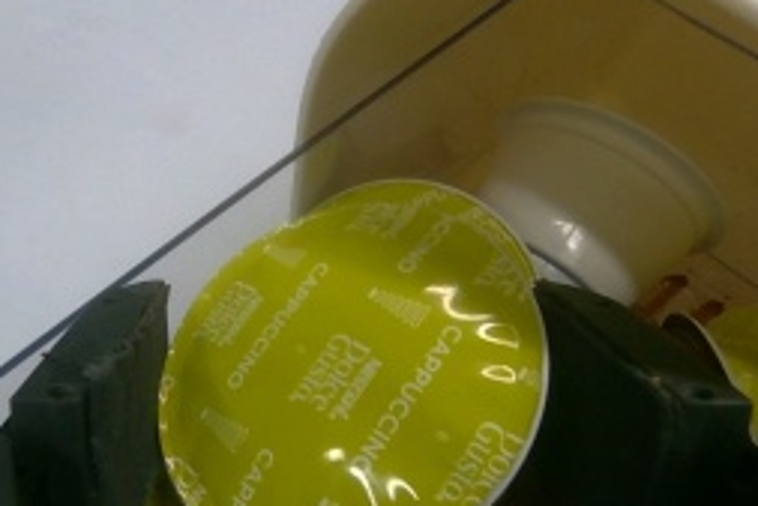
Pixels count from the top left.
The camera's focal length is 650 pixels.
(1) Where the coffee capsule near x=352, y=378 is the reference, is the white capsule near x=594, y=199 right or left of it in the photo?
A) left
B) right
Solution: B
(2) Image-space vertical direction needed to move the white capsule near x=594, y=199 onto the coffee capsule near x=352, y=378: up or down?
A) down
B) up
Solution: A
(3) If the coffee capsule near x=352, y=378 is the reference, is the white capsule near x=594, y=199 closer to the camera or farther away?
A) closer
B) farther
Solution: B
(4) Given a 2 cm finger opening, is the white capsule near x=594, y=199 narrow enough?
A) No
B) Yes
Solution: A
